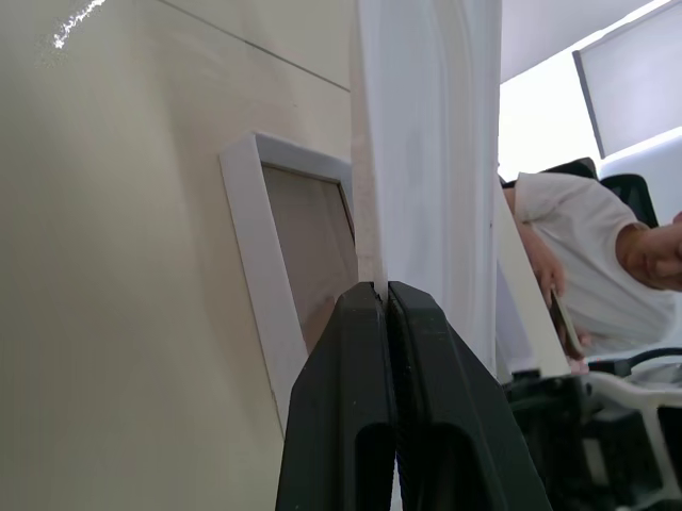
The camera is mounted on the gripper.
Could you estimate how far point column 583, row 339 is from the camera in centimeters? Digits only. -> 97.0
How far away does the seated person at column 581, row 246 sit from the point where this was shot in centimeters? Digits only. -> 95.2
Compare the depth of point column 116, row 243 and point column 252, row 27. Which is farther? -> point column 252, row 27
